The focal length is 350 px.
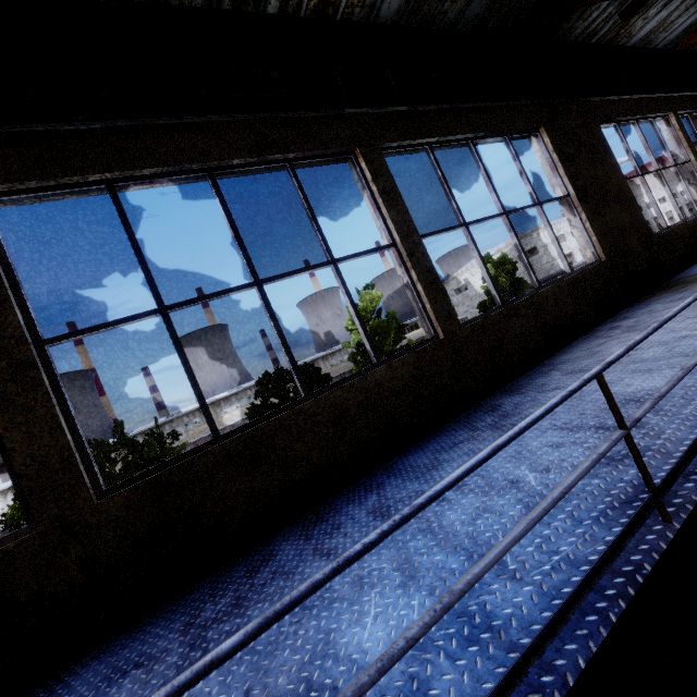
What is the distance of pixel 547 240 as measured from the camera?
4328cm

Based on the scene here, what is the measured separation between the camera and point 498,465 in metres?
2.50

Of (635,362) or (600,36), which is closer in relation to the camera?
(635,362)

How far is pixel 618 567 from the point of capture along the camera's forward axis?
1303 millimetres

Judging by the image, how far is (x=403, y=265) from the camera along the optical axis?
439 centimetres

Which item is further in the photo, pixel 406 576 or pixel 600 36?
pixel 600 36

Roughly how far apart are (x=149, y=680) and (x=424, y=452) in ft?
8.21

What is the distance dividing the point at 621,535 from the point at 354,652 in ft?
3.76

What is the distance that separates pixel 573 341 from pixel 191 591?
5.67 metres

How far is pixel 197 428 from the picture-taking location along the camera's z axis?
87.8 ft

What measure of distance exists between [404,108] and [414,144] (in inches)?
18.9

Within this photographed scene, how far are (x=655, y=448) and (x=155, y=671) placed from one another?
9.82 feet

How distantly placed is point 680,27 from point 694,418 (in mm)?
12745

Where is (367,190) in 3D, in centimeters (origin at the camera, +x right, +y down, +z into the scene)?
(24, -201, 443)

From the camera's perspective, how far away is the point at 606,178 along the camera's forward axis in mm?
6766

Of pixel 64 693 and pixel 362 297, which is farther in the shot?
pixel 362 297

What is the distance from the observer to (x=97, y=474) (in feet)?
8.93

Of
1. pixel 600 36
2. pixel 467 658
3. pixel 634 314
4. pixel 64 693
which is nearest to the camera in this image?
pixel 467 658

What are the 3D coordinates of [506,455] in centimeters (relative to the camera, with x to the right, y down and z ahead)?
(118, 80, 259)

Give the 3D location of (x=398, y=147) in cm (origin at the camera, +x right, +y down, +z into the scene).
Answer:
(68, -276, 479)

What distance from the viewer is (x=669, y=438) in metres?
1.94

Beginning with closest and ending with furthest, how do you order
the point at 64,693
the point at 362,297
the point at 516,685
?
1. the point at 516,685
2. the point at 64,693
3. the point at 362,297

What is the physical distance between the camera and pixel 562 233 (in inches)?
1767
